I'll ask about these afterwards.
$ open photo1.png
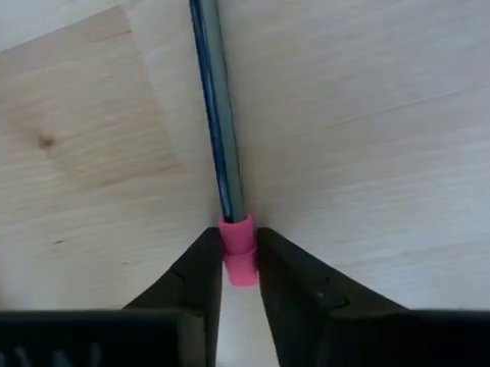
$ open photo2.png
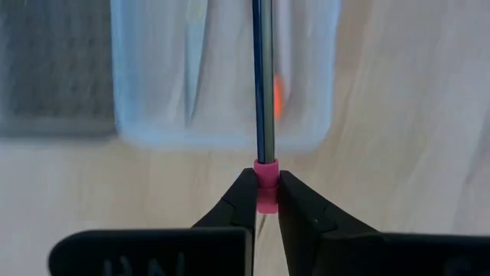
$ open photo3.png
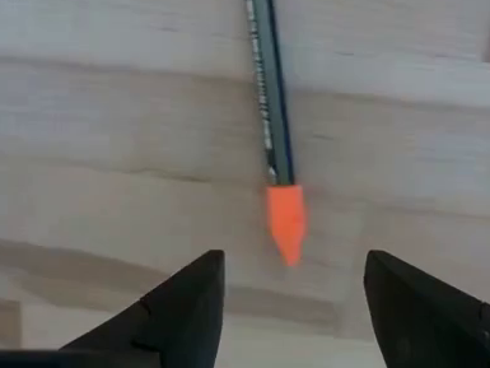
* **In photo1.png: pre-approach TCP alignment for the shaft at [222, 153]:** 0.2 in to the left; 1.3 in up.
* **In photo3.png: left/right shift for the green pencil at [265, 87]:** 0.3 in to the left.
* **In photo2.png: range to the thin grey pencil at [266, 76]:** 3.5 in.
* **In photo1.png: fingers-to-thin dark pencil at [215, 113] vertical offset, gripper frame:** 1.7 in up.
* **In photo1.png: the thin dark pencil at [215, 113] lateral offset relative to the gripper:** 0.3 in to the left.
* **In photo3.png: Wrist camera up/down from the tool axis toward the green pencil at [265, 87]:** Up.
